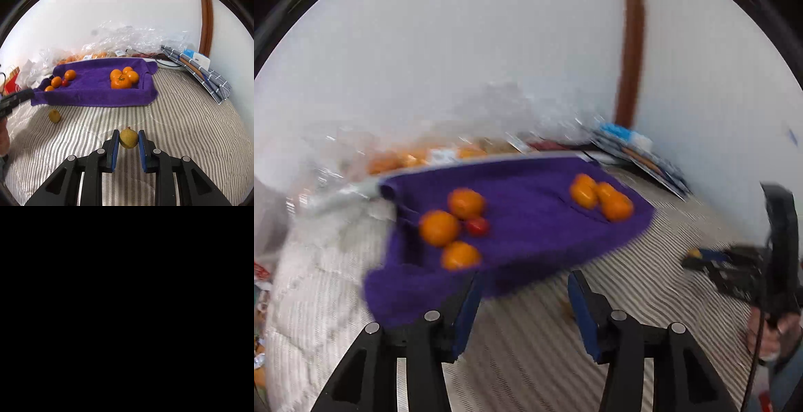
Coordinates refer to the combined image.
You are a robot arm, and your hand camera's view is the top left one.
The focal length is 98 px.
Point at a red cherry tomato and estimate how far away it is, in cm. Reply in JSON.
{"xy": [64, 83], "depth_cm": 24.1}
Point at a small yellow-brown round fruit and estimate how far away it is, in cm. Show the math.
Pixel: (128, 139)
Opposite edges: (120, 132), (136, 145)
Apparent span = √((136 − 120)² + (145 − 132)²) = 21 px
True span ≈ 2.3 cm
Depth = focal length × true span / apparent span = 98 × 2.3 / 21 = 10.7 cm
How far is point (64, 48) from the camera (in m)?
0.414
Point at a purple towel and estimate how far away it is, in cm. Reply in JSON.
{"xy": [95, 96], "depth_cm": 18.0}
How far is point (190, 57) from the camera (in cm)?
30.5
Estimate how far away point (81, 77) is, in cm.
28.3
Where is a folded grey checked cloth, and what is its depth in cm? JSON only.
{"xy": [206, 76], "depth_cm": 21.3}
